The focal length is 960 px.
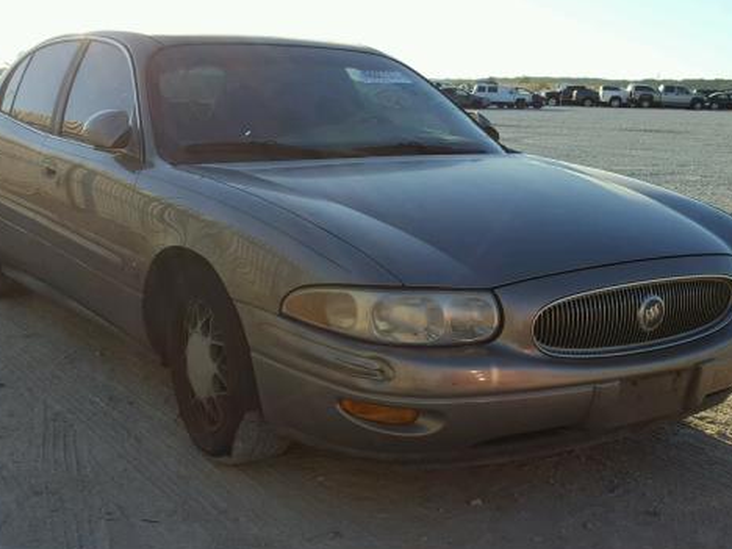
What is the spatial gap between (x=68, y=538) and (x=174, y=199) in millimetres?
1259

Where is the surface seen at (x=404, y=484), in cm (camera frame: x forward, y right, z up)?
(340, 14, -74)

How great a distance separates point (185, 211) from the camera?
3458 mm

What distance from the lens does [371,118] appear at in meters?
4.27

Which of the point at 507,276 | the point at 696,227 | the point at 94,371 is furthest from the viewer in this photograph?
the point at 94,371

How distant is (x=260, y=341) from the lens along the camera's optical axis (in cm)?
307

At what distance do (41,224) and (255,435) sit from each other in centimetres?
196

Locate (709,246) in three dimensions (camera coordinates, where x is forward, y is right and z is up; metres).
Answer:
(3.36, 1.19, 0.10)

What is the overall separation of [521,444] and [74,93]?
290 cm

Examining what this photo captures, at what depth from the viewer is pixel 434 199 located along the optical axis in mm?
3362

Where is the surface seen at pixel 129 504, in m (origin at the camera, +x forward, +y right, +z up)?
(3.21, -0.80, -0.77)

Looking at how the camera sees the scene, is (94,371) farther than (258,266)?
Yes

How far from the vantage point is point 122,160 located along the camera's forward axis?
12.9 ft

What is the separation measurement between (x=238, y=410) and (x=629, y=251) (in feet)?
4.64

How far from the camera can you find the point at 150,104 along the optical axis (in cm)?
399

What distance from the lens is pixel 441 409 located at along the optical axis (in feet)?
9.07

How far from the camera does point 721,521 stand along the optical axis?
3145mm

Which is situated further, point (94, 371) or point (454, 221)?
point (94, 371)

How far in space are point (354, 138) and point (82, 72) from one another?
149 centimetres

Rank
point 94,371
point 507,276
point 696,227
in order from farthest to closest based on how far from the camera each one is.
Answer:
1. point 94,371
2. point 696,227
3. point 507,276

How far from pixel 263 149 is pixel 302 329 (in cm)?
117

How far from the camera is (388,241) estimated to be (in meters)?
2.96
